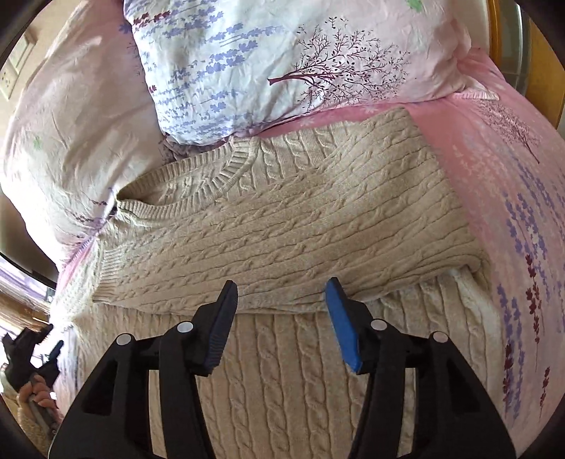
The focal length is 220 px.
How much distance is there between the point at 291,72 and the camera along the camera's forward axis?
16.5 centimetres

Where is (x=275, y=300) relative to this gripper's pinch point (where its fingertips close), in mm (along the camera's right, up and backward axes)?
(-5, -10, -8)

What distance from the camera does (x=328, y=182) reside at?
16.7cm

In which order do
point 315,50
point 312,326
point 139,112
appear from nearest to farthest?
point 312,326 → point 315,50 → point 139,112

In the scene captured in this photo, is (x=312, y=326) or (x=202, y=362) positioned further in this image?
(x=312, y=326)

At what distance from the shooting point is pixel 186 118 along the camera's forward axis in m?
0.201

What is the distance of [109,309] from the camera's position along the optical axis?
19.9 centimetres

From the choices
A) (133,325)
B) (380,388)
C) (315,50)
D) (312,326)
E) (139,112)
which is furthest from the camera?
(139,112)

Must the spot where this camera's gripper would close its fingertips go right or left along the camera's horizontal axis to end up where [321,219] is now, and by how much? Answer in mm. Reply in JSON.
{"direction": "right", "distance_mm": 27}

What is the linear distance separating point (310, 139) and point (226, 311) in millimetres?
172

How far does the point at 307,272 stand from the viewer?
13.9 cm

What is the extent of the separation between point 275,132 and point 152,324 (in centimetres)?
23.6

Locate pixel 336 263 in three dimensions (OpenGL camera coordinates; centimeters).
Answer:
(3.5, -2.2, -13.4)

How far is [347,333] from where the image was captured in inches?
3.04

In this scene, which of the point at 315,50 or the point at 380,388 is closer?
the point at 380,388

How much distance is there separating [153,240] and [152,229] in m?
0.018

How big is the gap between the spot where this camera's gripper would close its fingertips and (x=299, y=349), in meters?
0.040

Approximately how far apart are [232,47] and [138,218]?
240mm

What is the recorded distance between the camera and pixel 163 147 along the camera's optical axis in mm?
239

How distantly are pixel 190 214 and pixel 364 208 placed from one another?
17.0 cm

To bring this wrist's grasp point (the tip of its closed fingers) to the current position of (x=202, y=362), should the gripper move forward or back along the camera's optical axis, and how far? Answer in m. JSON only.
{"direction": "back", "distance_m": 0.069}

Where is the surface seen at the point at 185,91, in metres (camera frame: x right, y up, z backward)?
(-0.099, 0.142, -0.176)

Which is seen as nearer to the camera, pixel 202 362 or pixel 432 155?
pixel 202 362

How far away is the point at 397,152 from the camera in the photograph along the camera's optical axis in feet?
0.445

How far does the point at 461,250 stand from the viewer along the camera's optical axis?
0.091 m

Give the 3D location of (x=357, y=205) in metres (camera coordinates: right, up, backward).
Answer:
(0.052, 0.016, -0.143)

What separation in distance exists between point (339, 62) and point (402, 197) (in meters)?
0.137
